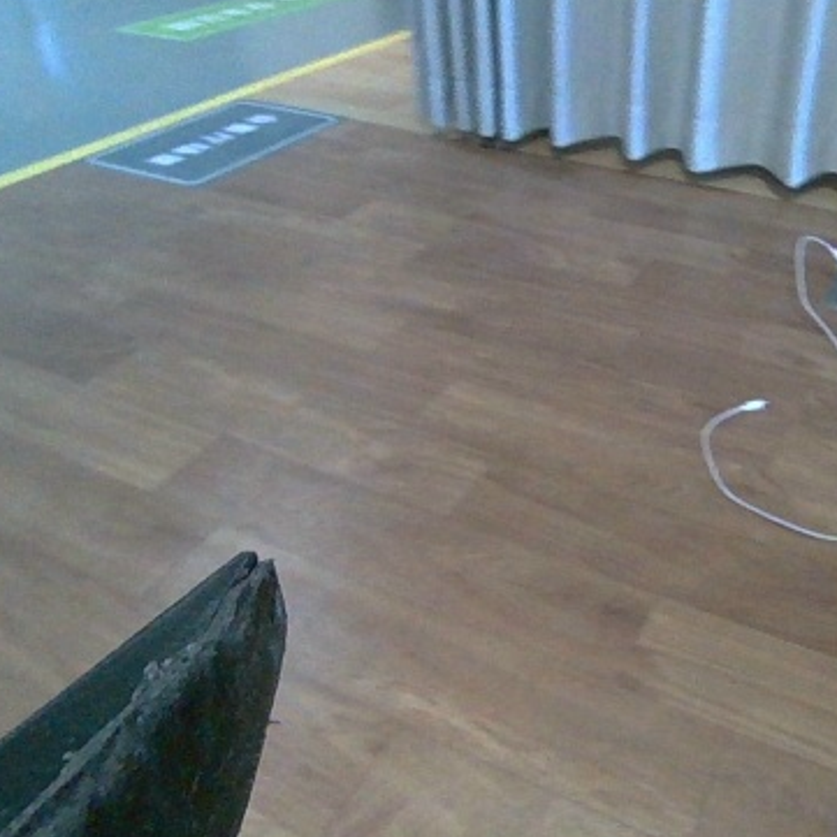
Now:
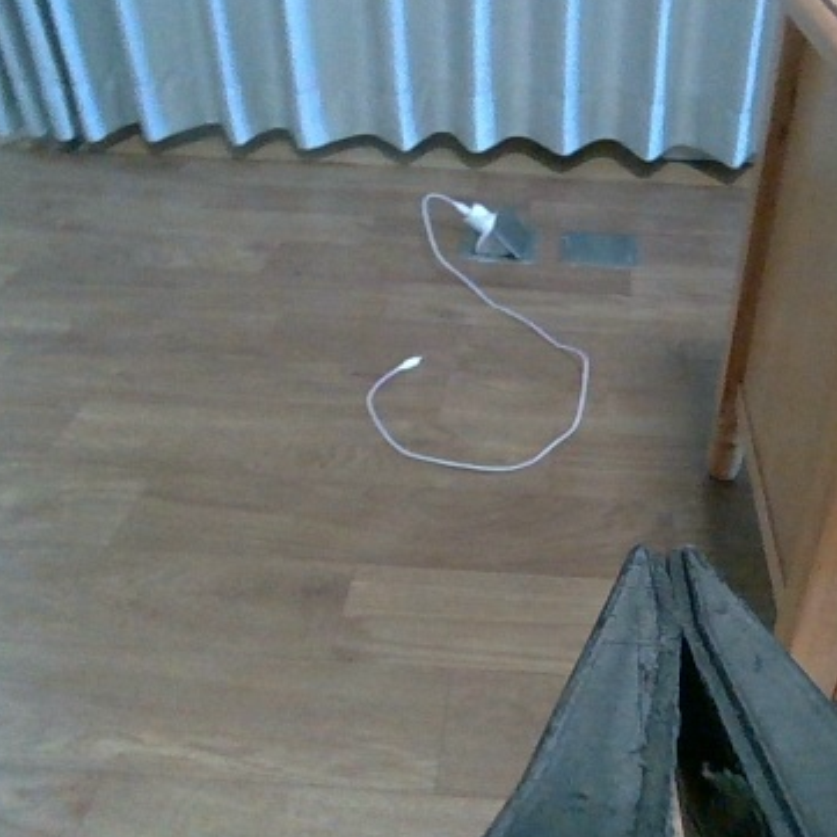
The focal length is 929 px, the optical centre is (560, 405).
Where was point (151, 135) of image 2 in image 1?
[558, 141]
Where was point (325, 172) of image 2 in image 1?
[708, 197]
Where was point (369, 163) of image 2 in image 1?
[753, 194]
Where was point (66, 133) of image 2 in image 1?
[487, 130]
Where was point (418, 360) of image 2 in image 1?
[761, 404]
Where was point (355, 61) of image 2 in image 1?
[761, 92]
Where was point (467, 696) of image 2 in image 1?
[738, 763]
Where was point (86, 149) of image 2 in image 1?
[501, 147]
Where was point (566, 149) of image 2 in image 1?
out of view
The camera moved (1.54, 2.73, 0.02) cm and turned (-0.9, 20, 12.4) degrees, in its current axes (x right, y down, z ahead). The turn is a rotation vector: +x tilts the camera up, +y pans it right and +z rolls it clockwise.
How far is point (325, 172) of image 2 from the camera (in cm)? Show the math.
In image 1: (708, 197)
Lens distortion: small
With the camera's turn undone = (708, 197) rotated by (0.9, -20, -12.4) degrees = (332, 187)
Disparity in y = 187 − 172 = 15 px
Pixels from centre = 187 − 405 = -218 px
Depth = (focal length × move down − pixels from centre × move ahead) ÷ disparity = (929 × 2.73 − (-218) × 0.02) ÷ 15 = (2536.17 − (-4.36)) ÷ 15 = 2540.53 ÷ 15 = 169.4 cm
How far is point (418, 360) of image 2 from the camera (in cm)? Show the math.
In image 1: (761, 404)
Lens distortion: small
With the camera's turn undone = (761, 404) rotated by (0.9, -20, -12.4) degrees = (429, 382)
Disparity in y = 382 − 360 = 22 px
Pixels from centre = 382 − 405 = -23 px
Depth = (focal length × move down − pixels from centre × move ahead) ÷ disparity = (929 × 2.73 − (-23) × 0.02) ÷ 22 = (2536.17 − (-0.46)) ÷ 22 = 2536.63 ÷ 22 = 115.3 cm
